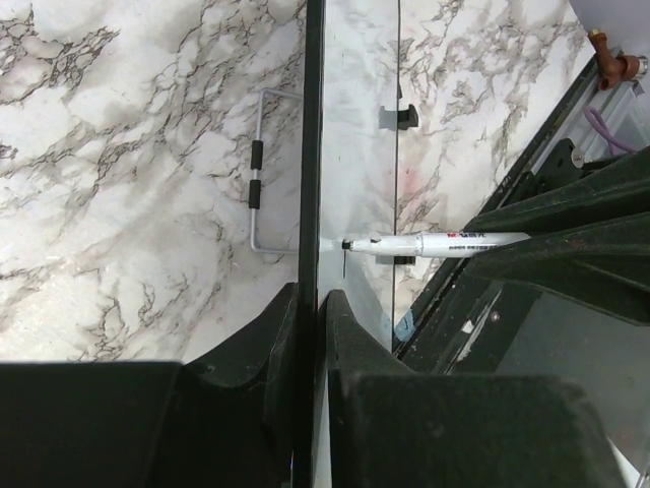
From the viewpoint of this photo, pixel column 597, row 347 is 59.0 centimetres away.
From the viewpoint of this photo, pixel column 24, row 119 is 29.3 centimetres away.
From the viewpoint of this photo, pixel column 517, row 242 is 14.9 centimetres away.
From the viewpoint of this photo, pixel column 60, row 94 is 30.3 centimetres away.
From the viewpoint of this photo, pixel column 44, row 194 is 29.7 centimetres away.
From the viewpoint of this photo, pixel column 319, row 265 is 12.4 centimetres away.
